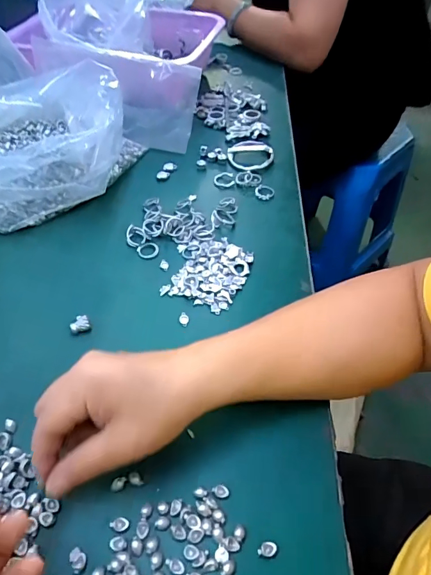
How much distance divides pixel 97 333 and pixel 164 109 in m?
0.360

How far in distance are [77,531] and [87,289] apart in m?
0.198

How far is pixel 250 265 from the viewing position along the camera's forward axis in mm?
420

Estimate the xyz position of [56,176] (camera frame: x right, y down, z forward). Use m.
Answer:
(-0.173, -0.121, 0.454)

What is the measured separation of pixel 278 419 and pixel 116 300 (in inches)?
6.95

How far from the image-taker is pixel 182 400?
10.30 inches

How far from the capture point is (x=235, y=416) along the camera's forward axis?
1.024 ft

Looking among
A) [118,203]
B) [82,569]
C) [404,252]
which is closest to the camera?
[82,569]

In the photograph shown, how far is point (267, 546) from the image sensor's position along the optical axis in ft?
0.865

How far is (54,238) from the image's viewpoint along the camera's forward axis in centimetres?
44.4

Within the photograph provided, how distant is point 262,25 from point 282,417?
626 mm

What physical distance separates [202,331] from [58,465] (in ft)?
0.522

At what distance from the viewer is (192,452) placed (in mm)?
300

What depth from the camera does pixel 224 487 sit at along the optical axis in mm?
285

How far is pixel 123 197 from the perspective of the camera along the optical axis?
1.645 feet

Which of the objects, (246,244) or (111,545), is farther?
(246,244)

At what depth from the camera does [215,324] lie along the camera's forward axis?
1.242 ft

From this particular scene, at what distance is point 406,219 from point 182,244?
1.292m

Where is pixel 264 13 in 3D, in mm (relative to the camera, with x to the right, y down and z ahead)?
(76, -428, 646)

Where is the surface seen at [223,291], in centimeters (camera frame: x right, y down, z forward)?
(0.8, 0.3, 39.6)

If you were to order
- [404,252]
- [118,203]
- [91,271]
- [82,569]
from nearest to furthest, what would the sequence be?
1. [82,569]
2. [91,271]
3. [118,203]
4. [404,252]

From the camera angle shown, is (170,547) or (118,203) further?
(118,203)

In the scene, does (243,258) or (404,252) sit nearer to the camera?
(243,258)
